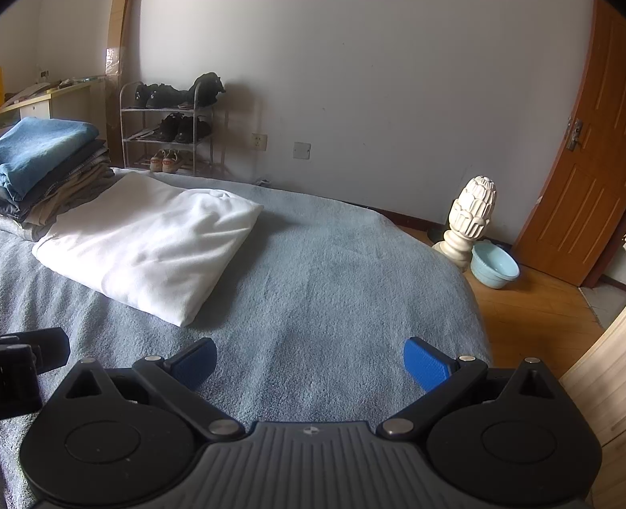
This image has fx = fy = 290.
- Let me know whether pixel <465, 118> is farther from the camera than 3 m.
- No.
- Along the viewing direction, how far away is pixel <266, 142>?
- 1.40 m.
- I want to know how far pixel <112, 472> is from the camera.
- 0.03 m.
- Between pixel <465, 118> and pixel <549, 184>, what's the distance?
- 0.69 m.
- Pixel <112, 472> to pixel <255, 159>, how far?
- 1.54 m.
- Which is nearer in depth, pixel <359, 364> or pixel <549, 184>?
- Pixel <359, 364>.
